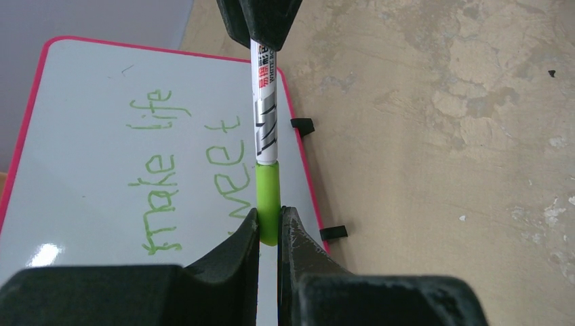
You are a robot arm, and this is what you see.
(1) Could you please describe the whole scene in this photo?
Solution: Black gripper fingers at the bottom hold the green end of a white marker, and another black object meets its upper end. Behind it is a whiteboard with a pink-red edge and green handwriting. The board rests against or on a worn, beige surface.
(2) For this image, is the white barrel near column 266, row 115 less than 29 centimeters away from the camera?
Solution: yes
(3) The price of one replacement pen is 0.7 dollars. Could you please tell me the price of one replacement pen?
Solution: 0.7 dollars
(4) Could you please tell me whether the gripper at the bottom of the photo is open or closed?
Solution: Closed on the green end
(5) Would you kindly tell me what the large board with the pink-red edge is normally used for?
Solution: Writing or drawing on
